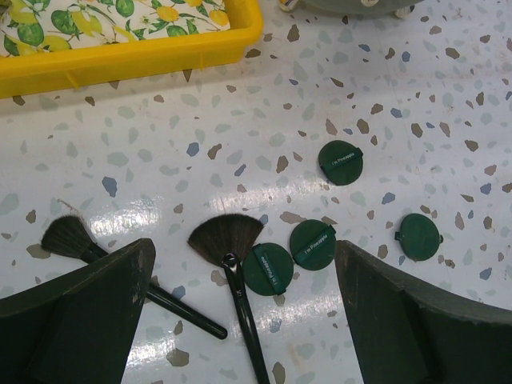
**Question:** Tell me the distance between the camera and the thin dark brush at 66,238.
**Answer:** 27.7 cm.

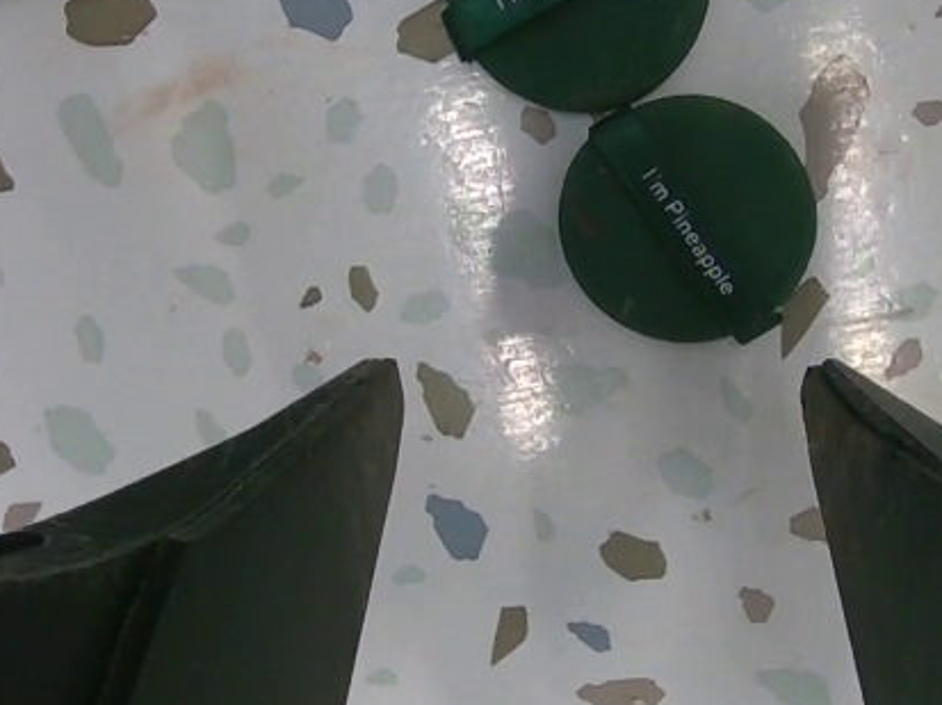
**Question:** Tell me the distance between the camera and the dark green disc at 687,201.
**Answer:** 17.9 cm.

